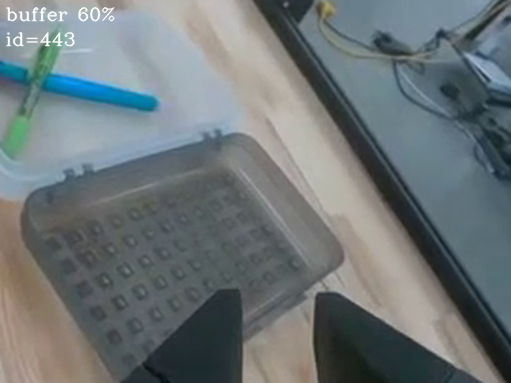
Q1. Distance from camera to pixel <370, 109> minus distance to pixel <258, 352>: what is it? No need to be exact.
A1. 240 cm

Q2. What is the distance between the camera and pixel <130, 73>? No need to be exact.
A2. 51 cm

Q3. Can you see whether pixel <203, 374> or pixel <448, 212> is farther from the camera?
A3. pixel <448, 212>

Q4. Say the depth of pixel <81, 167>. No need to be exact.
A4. 37 cm

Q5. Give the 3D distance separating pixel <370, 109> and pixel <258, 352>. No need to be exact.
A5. 250 cm

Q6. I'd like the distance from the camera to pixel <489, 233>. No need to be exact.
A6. 267 cm

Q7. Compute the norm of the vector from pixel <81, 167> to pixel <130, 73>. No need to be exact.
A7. 16 cm

